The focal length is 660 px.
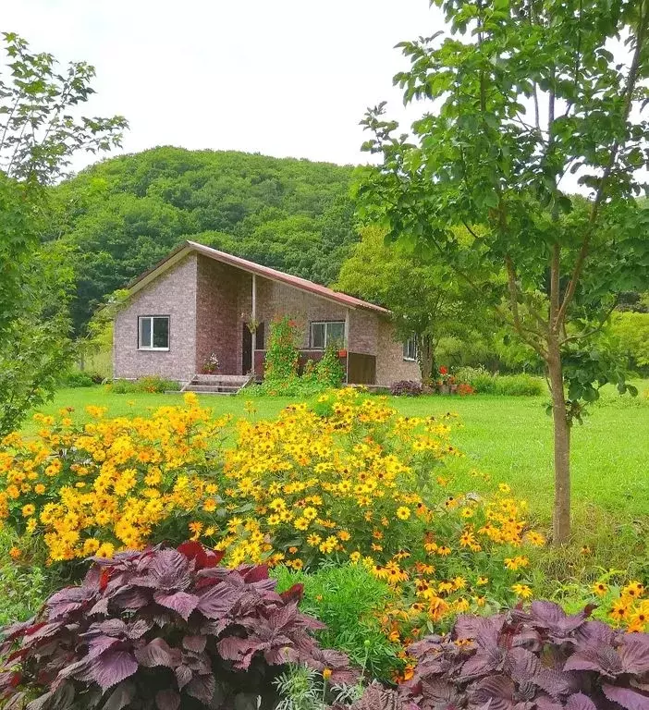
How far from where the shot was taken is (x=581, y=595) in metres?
2.86

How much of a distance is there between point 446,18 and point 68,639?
11.2 ft

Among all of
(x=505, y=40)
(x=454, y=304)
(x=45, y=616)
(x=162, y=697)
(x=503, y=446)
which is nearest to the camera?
(x=162, y=697)

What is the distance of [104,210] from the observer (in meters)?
33.1

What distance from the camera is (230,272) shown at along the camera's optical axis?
21.0 meters

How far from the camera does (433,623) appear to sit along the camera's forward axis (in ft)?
8.59

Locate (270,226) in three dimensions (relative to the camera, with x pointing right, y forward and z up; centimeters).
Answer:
(-282, 3419, 668)

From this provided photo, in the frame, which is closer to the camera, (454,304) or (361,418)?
(361,418)

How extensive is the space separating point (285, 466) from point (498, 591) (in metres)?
1.20

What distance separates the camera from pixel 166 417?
393cm

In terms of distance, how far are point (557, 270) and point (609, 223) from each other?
0.40 metres

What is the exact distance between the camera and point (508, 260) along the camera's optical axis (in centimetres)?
380

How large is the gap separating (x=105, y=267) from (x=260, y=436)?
34.7m

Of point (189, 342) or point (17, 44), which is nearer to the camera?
point (17, 44)

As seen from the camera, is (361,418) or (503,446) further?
(503,446)

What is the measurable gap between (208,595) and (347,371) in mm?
16035

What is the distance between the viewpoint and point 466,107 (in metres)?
3.29

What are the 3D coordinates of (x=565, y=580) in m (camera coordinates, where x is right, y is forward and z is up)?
(1.31, 3.56, -1.22)

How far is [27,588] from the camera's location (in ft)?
10.8

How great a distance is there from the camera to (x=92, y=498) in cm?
328

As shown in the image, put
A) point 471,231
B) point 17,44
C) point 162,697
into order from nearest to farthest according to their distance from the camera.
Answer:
point 162,697
point 471,231
point 17,44

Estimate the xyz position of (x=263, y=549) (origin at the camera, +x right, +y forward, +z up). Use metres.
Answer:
(-0.28, 3.04, -0.90)

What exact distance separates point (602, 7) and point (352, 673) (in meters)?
3.23
